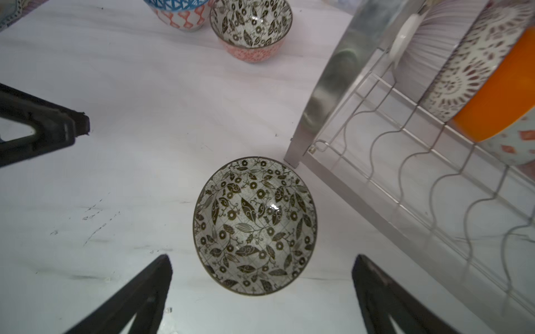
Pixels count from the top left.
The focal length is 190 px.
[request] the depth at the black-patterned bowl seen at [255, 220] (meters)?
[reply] Approx. 0.228 meters.
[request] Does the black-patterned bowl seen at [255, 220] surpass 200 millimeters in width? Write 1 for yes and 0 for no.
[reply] 0
